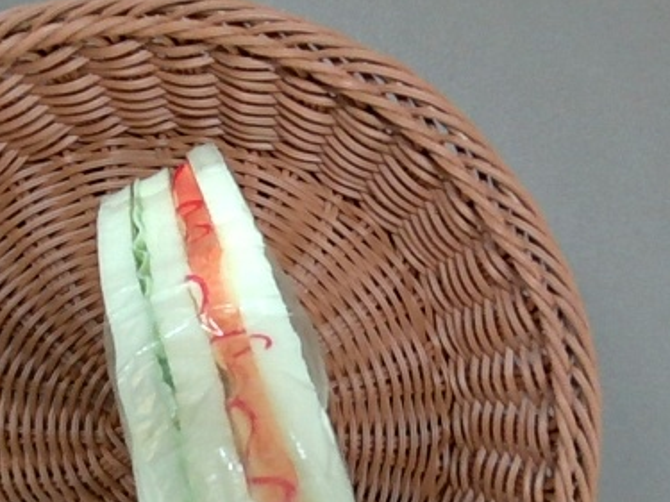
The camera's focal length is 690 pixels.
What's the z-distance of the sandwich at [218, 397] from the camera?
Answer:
16.4cm
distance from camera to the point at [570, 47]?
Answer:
29.1cm
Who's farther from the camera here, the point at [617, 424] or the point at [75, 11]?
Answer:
The point at [617, 424]
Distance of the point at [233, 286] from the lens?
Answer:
17.9cm
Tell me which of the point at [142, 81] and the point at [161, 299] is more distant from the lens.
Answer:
The point at [142, 81]
